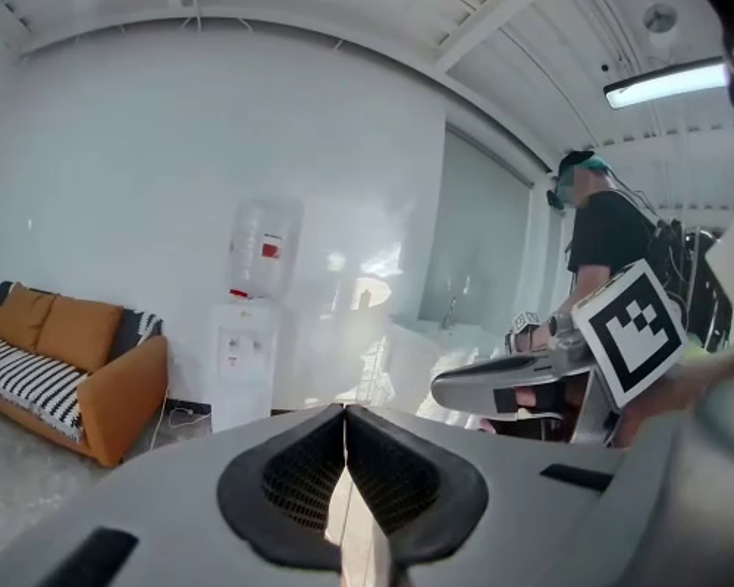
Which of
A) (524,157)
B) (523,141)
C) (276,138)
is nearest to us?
(276,138)

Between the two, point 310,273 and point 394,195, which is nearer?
point 310,273

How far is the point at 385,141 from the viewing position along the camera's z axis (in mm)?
1351

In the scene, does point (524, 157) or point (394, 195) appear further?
point (524, 157)

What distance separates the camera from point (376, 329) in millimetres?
1484

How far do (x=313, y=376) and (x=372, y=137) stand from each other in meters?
1.632

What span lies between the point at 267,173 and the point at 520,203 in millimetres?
2619

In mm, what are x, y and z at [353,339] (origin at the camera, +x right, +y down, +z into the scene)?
(-89, 303, 1424)

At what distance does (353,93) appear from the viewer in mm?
1214

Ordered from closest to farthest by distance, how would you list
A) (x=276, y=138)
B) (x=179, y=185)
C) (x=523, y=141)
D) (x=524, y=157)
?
(x=179, y=185)
(x=276, y=138)
(x=523, y=141)
(x=524, y=157)

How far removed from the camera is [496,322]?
2.144m

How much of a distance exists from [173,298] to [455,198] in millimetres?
2155

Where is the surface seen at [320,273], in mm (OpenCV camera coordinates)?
(-273, -119, 1286)

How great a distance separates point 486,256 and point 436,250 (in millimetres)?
665

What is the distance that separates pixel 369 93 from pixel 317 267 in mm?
1308

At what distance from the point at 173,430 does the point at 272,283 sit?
1.062m

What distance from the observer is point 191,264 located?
985mm

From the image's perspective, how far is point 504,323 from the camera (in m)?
2.227

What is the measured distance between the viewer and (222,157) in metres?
0.971

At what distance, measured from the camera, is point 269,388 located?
0.960 metres

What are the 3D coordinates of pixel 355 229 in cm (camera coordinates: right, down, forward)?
(-6.4, -39.7, 134.1)

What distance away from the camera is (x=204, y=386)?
107.6 cm
